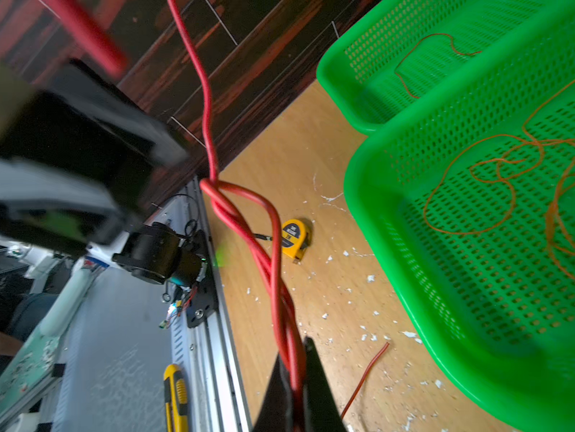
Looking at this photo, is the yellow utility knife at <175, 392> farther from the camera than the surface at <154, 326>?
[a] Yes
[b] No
b
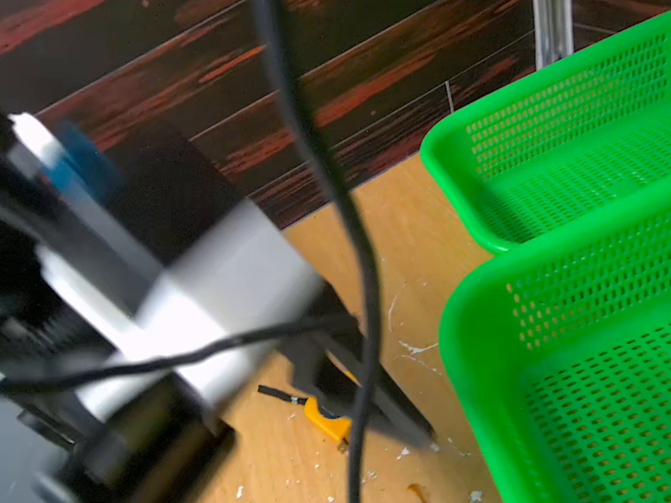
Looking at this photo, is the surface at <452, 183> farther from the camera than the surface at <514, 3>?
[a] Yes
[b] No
b
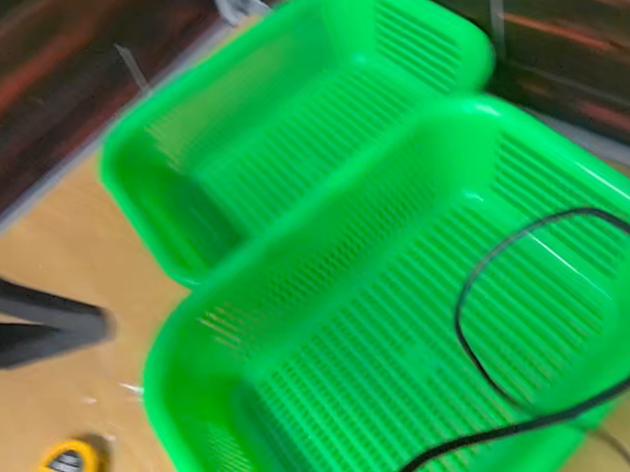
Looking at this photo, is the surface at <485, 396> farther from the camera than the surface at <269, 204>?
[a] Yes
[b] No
b
